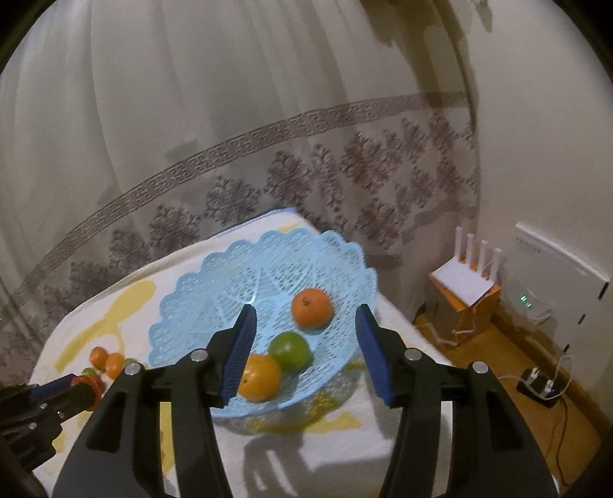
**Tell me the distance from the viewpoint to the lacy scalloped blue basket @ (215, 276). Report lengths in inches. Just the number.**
10.6

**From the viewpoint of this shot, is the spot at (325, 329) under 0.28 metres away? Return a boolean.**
true

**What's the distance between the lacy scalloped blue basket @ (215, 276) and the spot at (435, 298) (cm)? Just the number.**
83.6

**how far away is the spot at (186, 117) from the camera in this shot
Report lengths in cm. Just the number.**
40.8

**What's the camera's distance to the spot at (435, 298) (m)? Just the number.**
0.807

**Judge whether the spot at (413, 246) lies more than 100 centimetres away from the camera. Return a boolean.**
false

